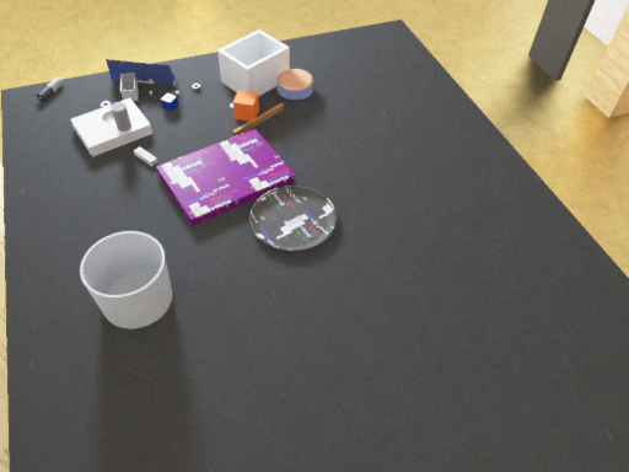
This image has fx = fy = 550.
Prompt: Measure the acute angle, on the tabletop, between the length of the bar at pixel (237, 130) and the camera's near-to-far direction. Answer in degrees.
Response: 43 deg

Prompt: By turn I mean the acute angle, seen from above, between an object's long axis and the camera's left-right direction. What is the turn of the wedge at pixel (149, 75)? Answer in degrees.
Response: 7 deg

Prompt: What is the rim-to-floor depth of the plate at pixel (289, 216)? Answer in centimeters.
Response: 0.9 centimeters

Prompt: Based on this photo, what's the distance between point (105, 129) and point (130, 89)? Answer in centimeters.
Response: 17.9 centimeters

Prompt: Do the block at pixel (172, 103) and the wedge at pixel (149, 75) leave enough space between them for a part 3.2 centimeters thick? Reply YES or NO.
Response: YES

